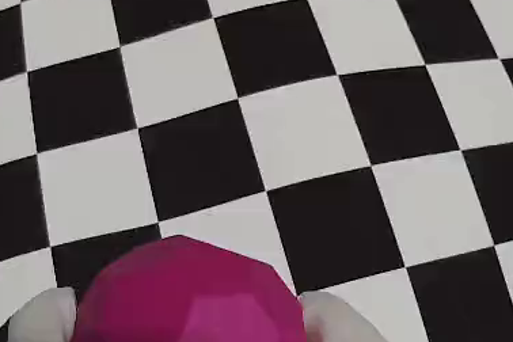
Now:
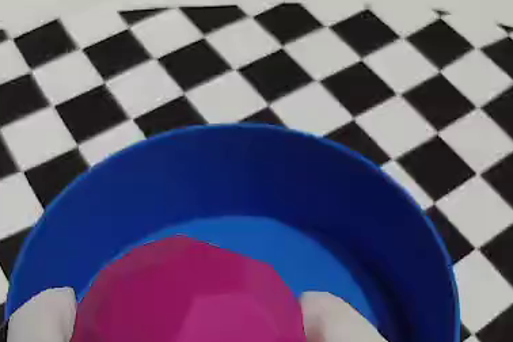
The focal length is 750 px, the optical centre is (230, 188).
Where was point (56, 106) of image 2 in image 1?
out of view
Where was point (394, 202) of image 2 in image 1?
out of view
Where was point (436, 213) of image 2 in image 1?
out of view
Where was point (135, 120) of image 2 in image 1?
out of view
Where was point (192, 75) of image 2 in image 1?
out of view
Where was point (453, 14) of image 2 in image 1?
out of view
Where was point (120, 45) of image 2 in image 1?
out of view
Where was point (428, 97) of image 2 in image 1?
out of view
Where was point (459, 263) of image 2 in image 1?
out of view
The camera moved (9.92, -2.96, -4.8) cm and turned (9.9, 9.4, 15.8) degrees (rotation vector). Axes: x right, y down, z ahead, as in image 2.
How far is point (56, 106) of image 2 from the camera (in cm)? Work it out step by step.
Match in image 1: out of view, so can't triangulate
Depth by eye ≈ 24.6 cm
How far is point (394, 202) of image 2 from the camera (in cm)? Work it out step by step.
Match in image 1: out of view, so can't triangulate
Depth by eye ≈ 17.6 cm
